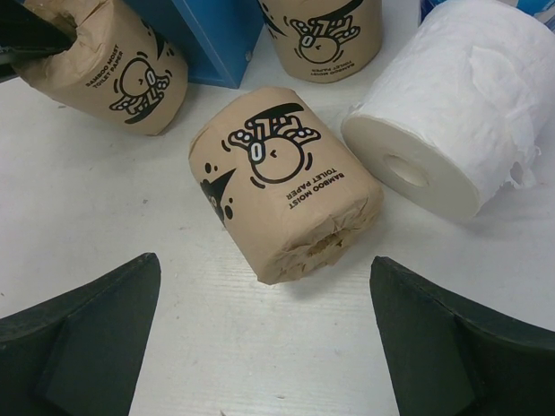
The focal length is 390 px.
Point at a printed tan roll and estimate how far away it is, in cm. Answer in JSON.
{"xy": [294, 195], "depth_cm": 24.1}
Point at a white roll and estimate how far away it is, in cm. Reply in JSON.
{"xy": [444, 125], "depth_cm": 22.0}
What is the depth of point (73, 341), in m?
0.08
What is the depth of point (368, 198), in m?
0.25
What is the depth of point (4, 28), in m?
0.28
